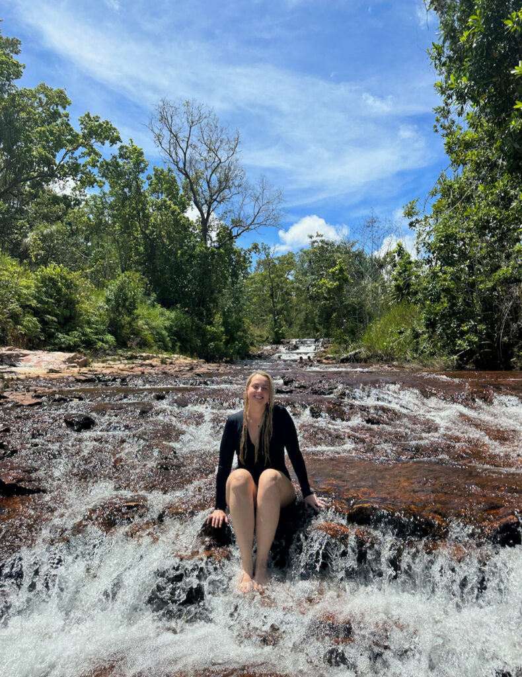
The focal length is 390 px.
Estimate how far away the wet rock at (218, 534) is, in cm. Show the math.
Edges: (197, 535), (233, 535)
True span ≈ 25.7 cm
Span in the image = 233 − 197 = 36 px
Distance from the camera = focal length × true span ÷ span in the image = 390 × 25.7 ÷ 36 = 278.4 cm
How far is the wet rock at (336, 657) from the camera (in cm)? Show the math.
Edges: (323, 659), (347, 659)
True span ≈ 12.3 cm
Span in the image = 347 − 323 = 24 px
Distance from the camera = focal length × true span ÷ span in the image = 390 × 12.3 ÷ 24 = 199.9 cm
